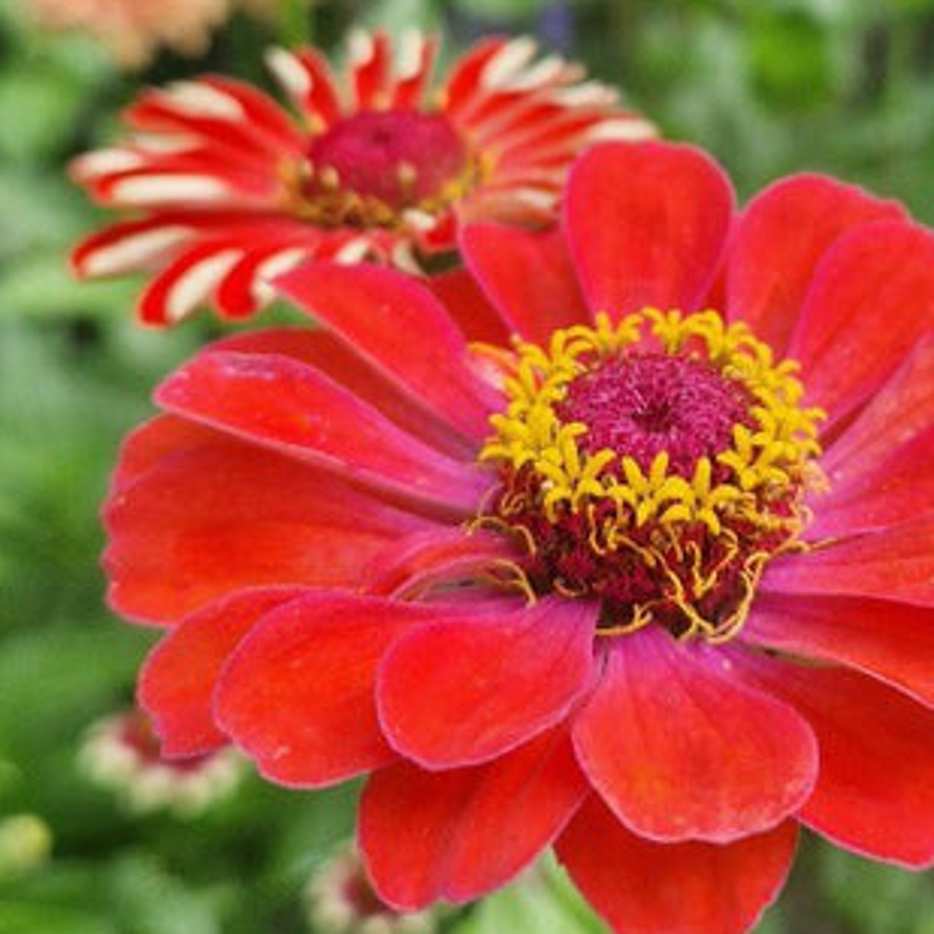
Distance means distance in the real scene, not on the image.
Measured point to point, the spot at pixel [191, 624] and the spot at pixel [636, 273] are 56 millimeters apart.
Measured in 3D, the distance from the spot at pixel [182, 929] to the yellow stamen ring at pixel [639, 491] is 148 millimeters.
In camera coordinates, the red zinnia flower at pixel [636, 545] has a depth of 222 millimeters.
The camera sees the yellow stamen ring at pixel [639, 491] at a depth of 222 millimeters.
